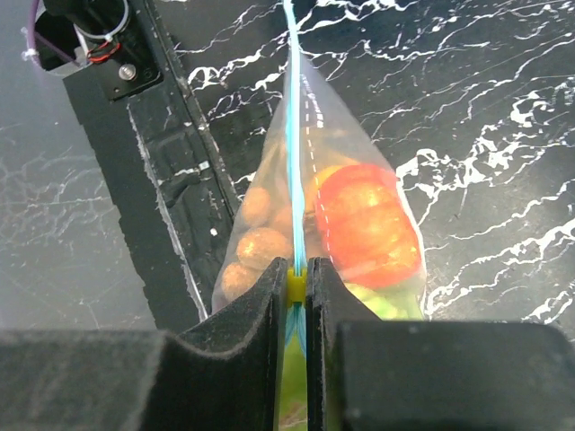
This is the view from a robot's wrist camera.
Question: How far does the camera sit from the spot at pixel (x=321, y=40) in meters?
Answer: 0.444

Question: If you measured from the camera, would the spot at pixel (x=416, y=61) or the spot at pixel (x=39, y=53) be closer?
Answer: spot at pixel (x=416, y=61)

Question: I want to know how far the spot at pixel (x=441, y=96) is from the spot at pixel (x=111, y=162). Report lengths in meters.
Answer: 0.377

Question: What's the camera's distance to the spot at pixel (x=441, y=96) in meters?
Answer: 0.415

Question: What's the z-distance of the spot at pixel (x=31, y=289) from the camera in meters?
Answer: 0.455

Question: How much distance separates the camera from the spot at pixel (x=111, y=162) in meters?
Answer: 0.459

